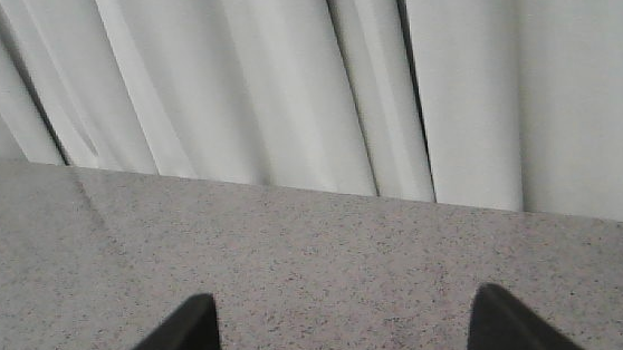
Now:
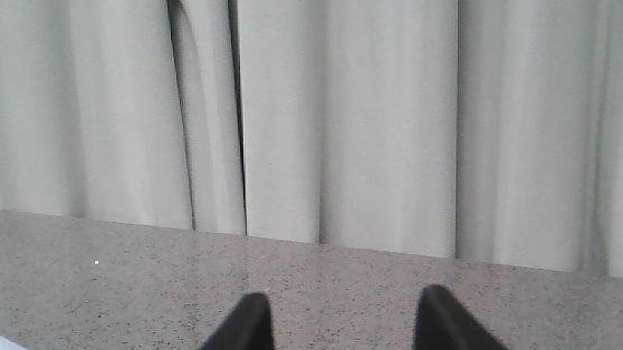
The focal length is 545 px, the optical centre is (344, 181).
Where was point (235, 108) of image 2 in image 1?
[407, 63]
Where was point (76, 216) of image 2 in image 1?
[261, 184]
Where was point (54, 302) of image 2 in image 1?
[257, 315]
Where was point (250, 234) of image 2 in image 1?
[440, 200]
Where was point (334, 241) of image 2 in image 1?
[543, 205]
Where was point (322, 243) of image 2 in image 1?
[527, 208]
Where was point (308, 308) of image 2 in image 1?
hidden
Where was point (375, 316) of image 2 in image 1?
[619, 342]
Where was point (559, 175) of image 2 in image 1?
out of view
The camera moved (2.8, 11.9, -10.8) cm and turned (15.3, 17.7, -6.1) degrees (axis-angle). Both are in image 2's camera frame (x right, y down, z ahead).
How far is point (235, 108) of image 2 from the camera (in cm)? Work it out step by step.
In image 1: (407, 63)
Lens distortion: small
Without the rotation = (407, 63) rotated by (-15.3, -17.7, 6.1) degrees = (241, 209)
Disparity in y = 209 - 108 = 101 px
Pixels from centre = 209 - 181 = 28 px
Depth = (focal length · move down - pixels from centre · move ahead) / disparity = (545 · 11.9 - 28 · (-10.8)) / 101 = (6485.5 - (-302.4)) / 101 = 6787.9 / 101 = 67.2 cm
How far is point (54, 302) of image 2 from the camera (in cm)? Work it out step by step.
In image 1: (257, 315)
Lens distortion: small
Without the rotation = (257, 315) rotated by (-15.3, -17.7, 6.1) degrees = (19, 490)
Disparity in y = 490 - 302 = 188 px
Pixels from centre = 490 - 181 = 309 px
Depth = (focal length · move down - pixels from centre · move ahead) / disparity = (545 · 11.9 - 309 · (-10.8)) / 188 = (6485.5 - (-3337.2)) / 188 = 9822.7 / 188 = 52.2 cm
